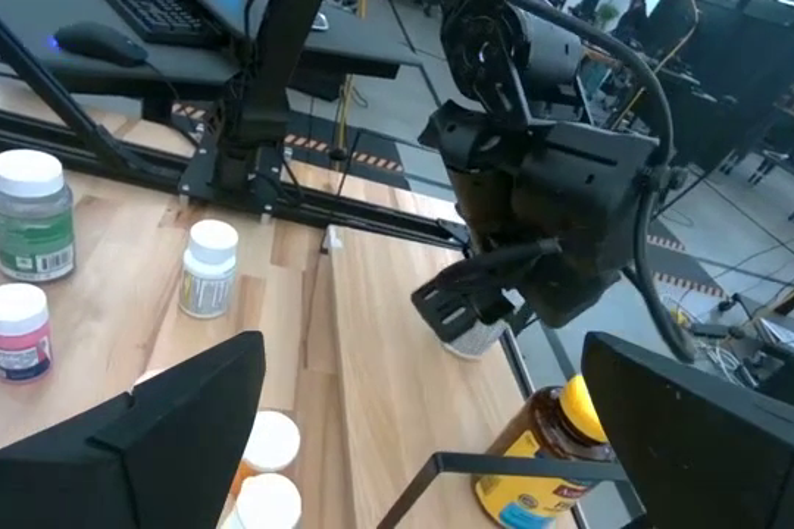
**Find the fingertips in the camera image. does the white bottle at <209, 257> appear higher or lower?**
Higher

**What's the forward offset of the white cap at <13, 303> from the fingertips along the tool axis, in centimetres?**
22.0 centimetres

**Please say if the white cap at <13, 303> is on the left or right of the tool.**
Left

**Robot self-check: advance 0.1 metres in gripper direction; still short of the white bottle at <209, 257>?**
Yes

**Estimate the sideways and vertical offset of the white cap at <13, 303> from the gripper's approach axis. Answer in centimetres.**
28.2 centimetres to the left, 9.1 centimetres down

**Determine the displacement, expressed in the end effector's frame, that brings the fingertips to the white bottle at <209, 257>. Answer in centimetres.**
17.6 centimetres to the left, 9.4 centimetres down, 33.0 centimetres forward

